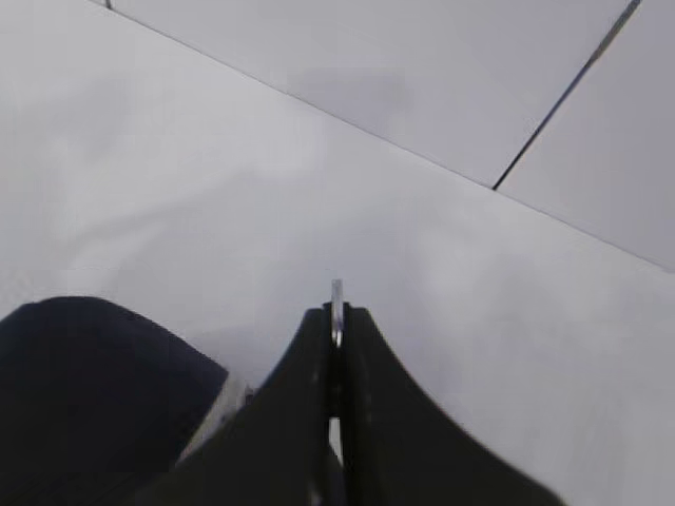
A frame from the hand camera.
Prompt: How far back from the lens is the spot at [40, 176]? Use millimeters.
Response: Roughly 396 mm

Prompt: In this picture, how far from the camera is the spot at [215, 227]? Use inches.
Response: Roughly 15.6 in

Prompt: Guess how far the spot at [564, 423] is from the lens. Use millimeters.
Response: Roughly 360 mm

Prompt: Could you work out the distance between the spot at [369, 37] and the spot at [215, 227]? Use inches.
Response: Roughly 7.3 in

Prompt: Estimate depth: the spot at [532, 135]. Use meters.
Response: Roughly 0.396 m

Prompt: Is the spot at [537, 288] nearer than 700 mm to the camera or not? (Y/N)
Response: Y

